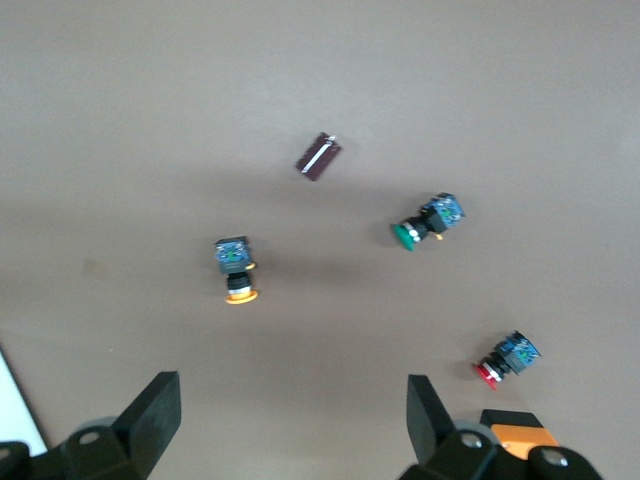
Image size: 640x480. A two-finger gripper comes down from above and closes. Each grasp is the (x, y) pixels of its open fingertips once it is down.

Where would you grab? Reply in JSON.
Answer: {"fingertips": [[217, 269], [263, 263]]}

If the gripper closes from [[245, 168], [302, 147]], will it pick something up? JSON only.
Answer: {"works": false, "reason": "finger_hits_object"}

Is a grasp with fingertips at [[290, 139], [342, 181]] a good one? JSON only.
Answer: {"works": true}

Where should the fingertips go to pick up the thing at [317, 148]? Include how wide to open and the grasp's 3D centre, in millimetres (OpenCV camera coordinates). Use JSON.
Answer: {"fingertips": [[302, 142], [336, 172]], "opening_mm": 52, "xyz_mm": [-4, -99, 455]}

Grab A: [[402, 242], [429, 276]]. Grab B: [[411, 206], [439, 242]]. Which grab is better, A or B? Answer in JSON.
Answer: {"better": "B", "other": "finger_hits_object"}

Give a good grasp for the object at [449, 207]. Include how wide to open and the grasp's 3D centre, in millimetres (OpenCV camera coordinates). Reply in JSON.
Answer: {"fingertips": [[414, 202], [440, 241]], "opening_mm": 61, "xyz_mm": [129, -24, 474]}

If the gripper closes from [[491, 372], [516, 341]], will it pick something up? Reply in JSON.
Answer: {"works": false, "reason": "too_narrow"}

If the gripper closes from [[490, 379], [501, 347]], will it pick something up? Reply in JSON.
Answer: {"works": false, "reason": "too_narrow"}

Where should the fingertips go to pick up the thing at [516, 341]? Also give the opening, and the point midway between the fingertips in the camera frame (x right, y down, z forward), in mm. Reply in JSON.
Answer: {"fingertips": [[504, 325], [510, 377]], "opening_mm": 80, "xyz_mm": [250, 150, 519]}

